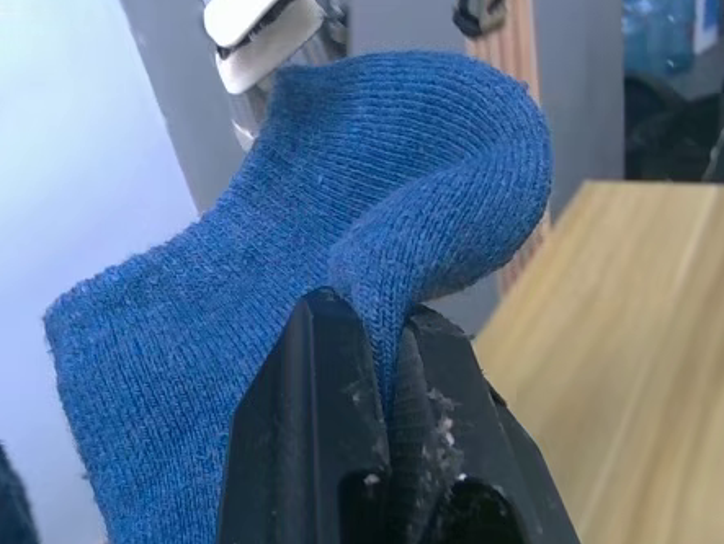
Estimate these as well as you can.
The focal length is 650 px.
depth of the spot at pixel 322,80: 0.122 meters.
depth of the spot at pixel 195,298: 0.116 meters.
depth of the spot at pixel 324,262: 0.114 meters.
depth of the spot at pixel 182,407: 0.104 meters.
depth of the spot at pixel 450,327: 0.086 meters.
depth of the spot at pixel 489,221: 0.093 meters.
